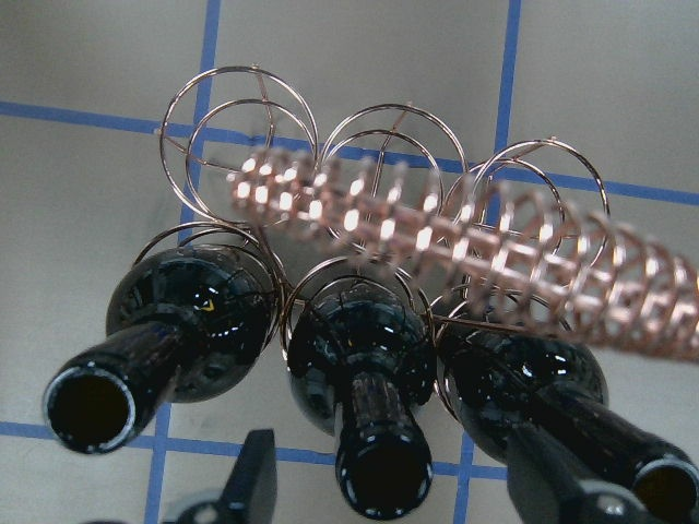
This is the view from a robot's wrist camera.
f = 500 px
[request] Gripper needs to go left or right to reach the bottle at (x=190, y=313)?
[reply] left
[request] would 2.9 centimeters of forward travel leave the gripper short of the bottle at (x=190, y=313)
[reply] yes
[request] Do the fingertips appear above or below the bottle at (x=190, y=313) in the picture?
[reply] below
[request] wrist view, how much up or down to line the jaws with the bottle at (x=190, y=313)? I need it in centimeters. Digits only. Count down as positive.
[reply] -3.4
